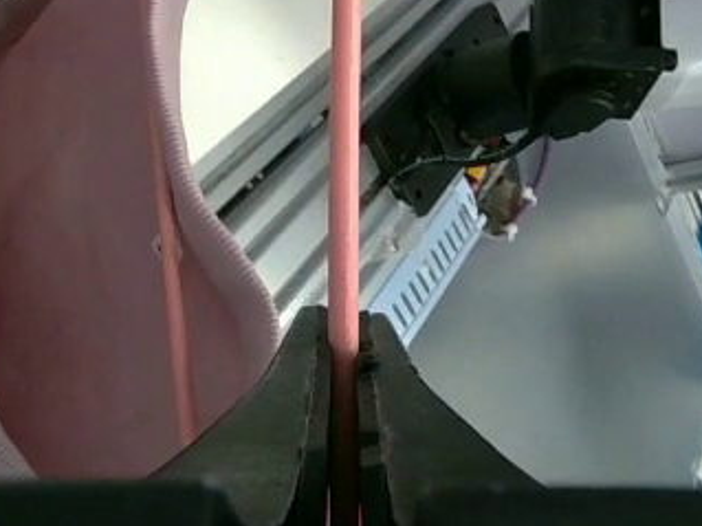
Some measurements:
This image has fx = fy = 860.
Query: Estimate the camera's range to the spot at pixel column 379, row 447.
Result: approx. 8.6 centimetres
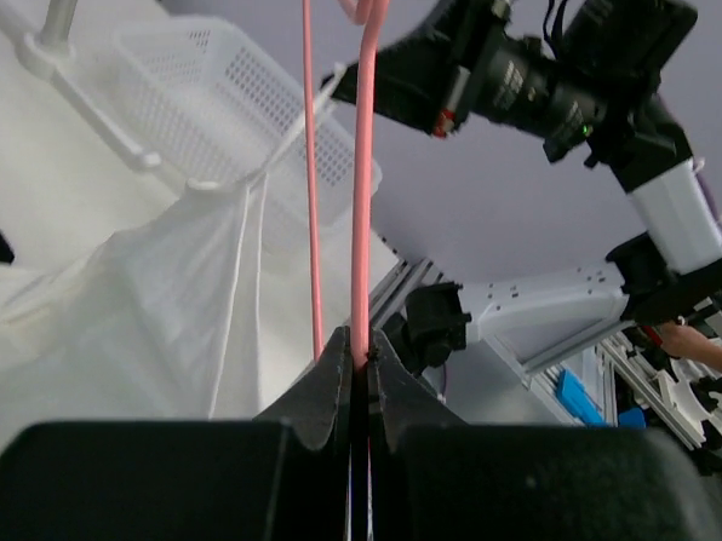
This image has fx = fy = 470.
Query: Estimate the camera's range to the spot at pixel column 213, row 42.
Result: approx. 72.4 centimetres
